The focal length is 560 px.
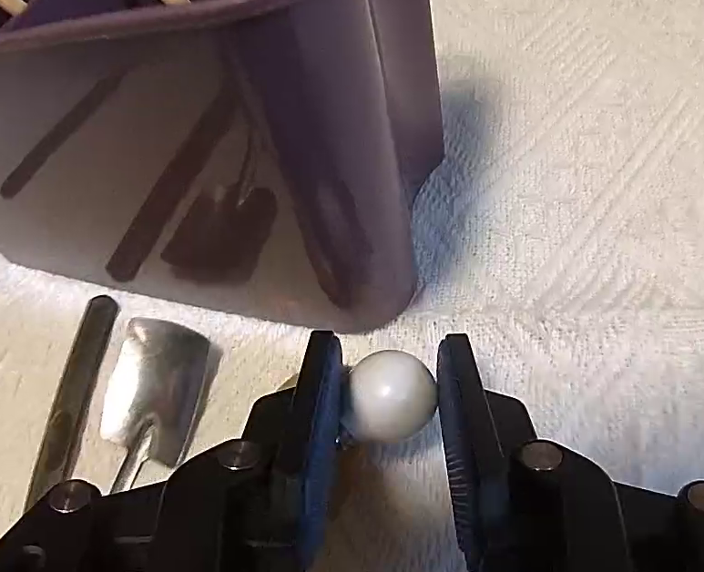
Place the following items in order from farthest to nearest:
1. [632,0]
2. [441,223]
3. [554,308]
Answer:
[632,0]
[441,223]
[554,308]

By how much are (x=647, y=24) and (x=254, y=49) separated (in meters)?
0.196

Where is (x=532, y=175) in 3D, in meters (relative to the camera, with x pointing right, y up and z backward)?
(0.058, 0.035, -0.171)

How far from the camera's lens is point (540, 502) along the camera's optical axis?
78 mm

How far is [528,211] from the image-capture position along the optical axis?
6.47 inches

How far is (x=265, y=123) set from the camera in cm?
8.8

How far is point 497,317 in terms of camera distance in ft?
0.494

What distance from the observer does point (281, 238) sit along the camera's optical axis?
0.120 metres

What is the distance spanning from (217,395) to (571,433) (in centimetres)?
9.7

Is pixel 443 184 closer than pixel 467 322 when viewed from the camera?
No

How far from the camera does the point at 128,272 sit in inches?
6.49

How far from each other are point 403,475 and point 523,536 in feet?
0.211

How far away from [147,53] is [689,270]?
148 mm

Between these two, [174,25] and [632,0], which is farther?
[632,0]

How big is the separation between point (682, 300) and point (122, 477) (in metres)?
0.168

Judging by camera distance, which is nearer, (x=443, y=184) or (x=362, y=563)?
(x=362, y=563)

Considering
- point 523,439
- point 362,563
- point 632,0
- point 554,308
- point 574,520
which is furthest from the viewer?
point 632,0

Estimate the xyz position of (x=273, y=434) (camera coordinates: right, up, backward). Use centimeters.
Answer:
(-1.3, -2.5, -9.3)

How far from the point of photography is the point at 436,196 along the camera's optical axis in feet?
0.575

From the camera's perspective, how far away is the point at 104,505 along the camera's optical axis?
7.8cm

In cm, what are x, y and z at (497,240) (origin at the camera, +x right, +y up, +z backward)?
(4.3, 1.3, -16.2)

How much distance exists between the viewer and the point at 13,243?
0.598ft

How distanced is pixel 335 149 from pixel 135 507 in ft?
0.230
